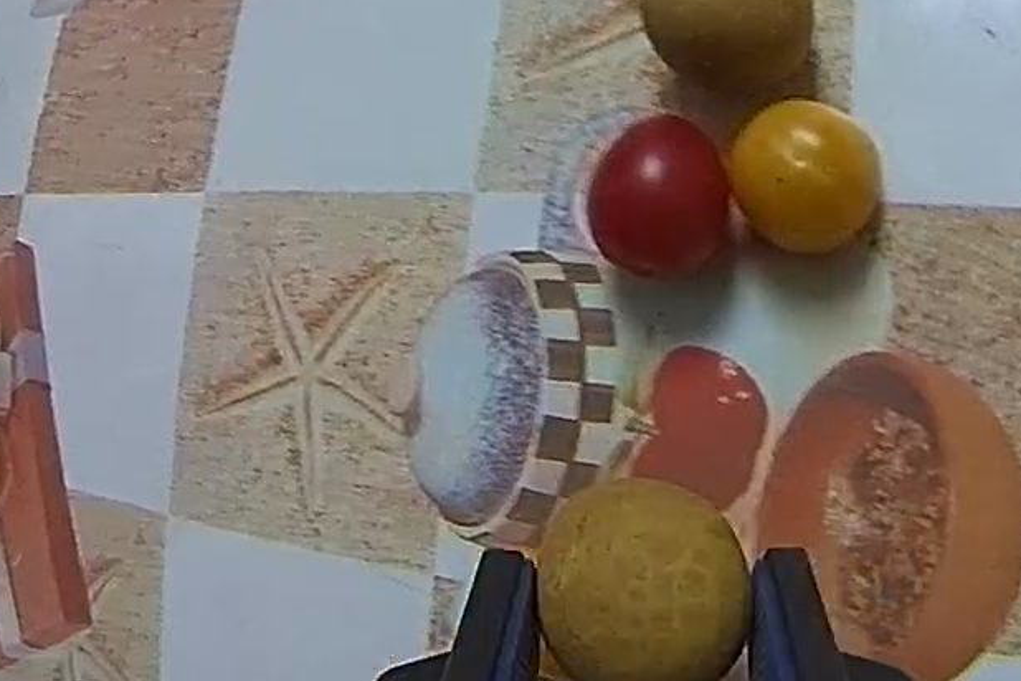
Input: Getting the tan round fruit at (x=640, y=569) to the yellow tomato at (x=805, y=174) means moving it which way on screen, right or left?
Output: Right
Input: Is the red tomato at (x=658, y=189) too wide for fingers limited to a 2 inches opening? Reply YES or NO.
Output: NO
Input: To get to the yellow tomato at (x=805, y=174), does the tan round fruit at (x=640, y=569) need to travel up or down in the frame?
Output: Up
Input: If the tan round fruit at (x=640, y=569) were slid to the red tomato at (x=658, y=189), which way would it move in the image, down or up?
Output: Up
